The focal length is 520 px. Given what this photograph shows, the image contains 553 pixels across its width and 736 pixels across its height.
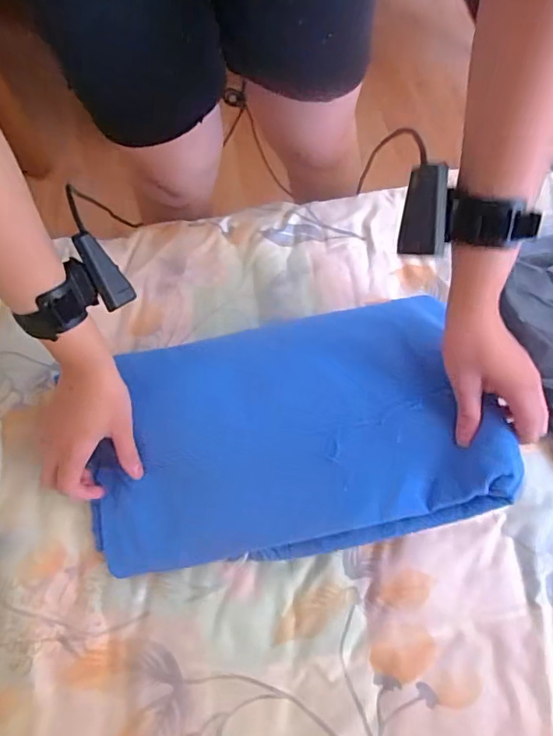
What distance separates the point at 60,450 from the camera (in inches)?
18.87

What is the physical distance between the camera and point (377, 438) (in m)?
0.456

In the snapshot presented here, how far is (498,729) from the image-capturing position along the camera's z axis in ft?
1.551

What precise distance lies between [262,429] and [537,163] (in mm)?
315

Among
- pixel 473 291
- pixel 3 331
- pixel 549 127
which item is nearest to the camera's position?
pixel 549 127

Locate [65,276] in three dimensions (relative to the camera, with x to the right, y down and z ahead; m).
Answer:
(-0.173, -0.075, 0.425)

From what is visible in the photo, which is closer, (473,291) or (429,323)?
(473,291)

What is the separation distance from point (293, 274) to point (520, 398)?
32.1 centimetres

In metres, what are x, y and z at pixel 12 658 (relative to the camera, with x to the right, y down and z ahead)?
(-0.246, 0.272, 0.485)

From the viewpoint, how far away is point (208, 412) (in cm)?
52.8

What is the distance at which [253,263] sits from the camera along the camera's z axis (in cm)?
64.9

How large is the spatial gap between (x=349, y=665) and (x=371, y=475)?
0.196 metres

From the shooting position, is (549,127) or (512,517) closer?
(549,127)

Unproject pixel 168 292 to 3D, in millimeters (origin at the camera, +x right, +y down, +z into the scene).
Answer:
(-133, -92, 637)

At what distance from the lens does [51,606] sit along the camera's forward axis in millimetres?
507

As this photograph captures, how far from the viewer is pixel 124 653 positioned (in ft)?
1.621

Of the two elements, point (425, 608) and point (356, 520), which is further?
point (425, 608)

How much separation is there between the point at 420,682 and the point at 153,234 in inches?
23.08

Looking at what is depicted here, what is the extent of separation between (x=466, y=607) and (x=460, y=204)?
375 millimetres

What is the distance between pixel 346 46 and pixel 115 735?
743 mm

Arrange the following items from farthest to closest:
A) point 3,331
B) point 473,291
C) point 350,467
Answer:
point 3,331
point 350,467
point 473,291

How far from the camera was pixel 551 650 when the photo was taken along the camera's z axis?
0.492 metres

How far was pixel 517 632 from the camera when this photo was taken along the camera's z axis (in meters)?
0.496
